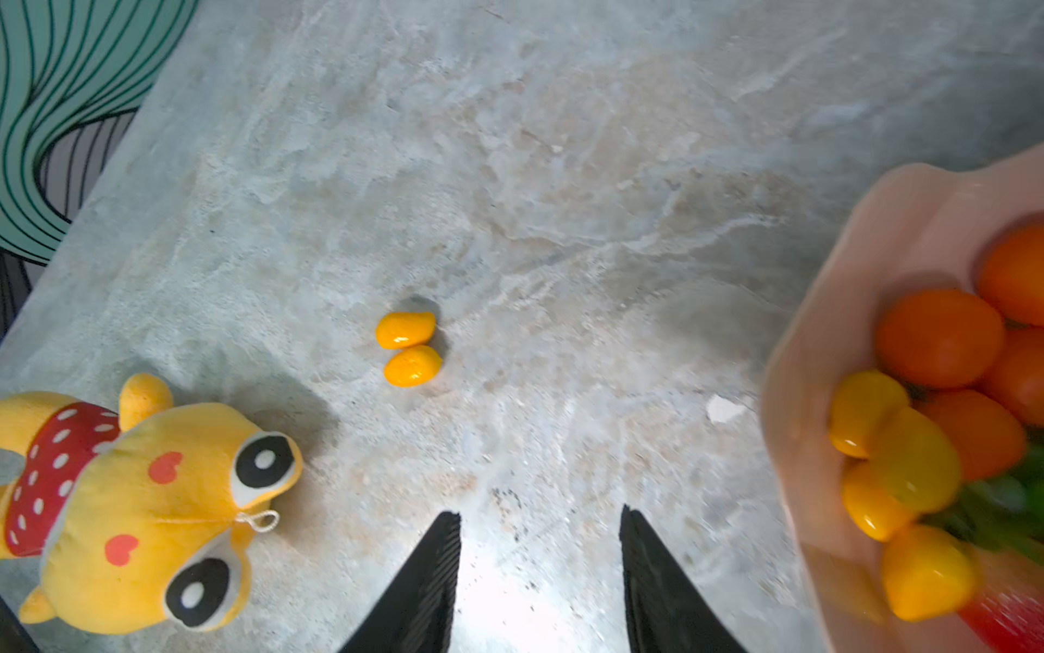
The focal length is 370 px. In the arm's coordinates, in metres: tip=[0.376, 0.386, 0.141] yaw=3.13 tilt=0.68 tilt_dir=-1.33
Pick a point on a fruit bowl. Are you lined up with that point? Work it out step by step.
Fruit bowl: pixel (930, 216)
Where the gripper would land if lowered straight down: (575, 454)
Offset right in the picture ≈ 0.166 m
Offset up in the picture ≈ 0.107 m
Picture right, in the arm's axes = (cos(yaw), sin(yaw)) = (cos(3.13), sin(3.13)) = (-1.000, 0.012)
Picture up, in the arm's axes = (-sin(yaw), cos(yaw)) = (-0.012, -1.000)
Move = offset right × picture right + offset up × picture up = 0.166 × (-1.000, 0.012) + 0.107 × (-0.012, -1.000) = (-0.167, -0.105) m
New position = tip + move = (0.376, 0.386) + (-0.167, -0.105) = (0.209, 0.281) m
Distance to move = √((-0.167)² + (-0.105)²) = 0.197 m
Lined up (within 0.02 m)? 0.197 ≥ 0.02, so no
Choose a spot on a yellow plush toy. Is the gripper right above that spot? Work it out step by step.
Yellow plush toy: pixel (136, 501)
Where the gripper would land if lowered straight down: (575, 454)
Offset right in the picture ≈ -0.219 m
Offset up in the picture ≈ -0.017 m
Picture right, in the arm's axes = (cos(yaw), sin(yaw)) = (cos(3.13), sin(3.13)) = (-1.000, 0.012)
Picture up, in the arm's axes = (-sin(yaw), cos(yaw)) = (-0.012, -1.000)
Move = offset right × picture right + offset up × picture up = -0.219 × (-1.000, 0.012) + (-0.017) × (-0.012, -1.000) = (0.219, 0.014) m
New position = tip + move = (0.376, 0.386) + (0.219, 0.014) = (0.595, 0.400) m
Distance to move = √(0.219² + 0.014²) = 0.219 m
Lined up (within 0.02 m)? 0.219 ≥ 0.02, so no
